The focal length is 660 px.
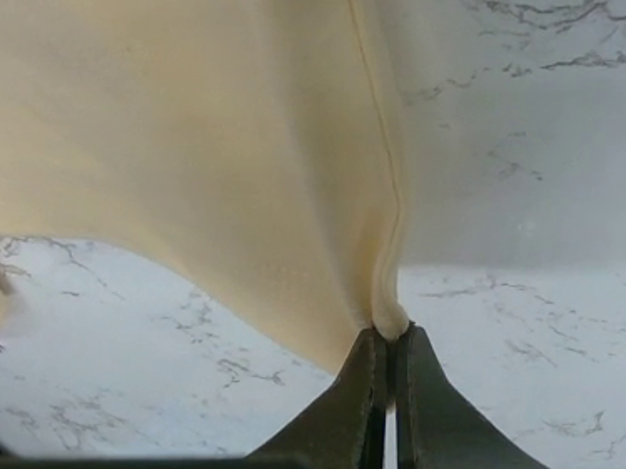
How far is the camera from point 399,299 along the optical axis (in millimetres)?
182

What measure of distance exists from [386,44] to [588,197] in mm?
54

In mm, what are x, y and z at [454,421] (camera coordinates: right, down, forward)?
(19, 26, 87)

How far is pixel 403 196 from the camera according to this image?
152 millimetres

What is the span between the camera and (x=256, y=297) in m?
0.202

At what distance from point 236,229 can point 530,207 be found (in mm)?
80

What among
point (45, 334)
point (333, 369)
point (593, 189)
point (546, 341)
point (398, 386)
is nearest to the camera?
point (398, 386)

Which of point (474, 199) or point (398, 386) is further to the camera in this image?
point (474, 199)

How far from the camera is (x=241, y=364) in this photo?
9.30 inches

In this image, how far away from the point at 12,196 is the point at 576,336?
16.9 centimetres

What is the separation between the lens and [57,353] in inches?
11.00

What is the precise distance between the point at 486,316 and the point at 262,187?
69 mm

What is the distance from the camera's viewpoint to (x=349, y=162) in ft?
0.500

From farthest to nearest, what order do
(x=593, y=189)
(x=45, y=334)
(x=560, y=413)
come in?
(x=45, y=334) → (x=560, y=413) → (x=593, y=189)

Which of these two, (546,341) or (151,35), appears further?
(546,341)

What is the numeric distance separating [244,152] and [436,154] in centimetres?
4.8

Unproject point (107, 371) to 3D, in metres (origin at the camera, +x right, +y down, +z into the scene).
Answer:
(-0.082, 0.056, 0.276)

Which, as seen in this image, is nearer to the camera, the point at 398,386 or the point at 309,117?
the point at 398,386

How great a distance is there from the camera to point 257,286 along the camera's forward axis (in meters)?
0.198

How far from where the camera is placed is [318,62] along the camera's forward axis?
0.451 feet

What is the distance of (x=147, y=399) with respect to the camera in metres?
0.284

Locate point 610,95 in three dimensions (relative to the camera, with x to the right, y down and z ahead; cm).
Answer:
(5.6, -2.6, 11.8)

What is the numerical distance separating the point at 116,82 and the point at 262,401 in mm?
135
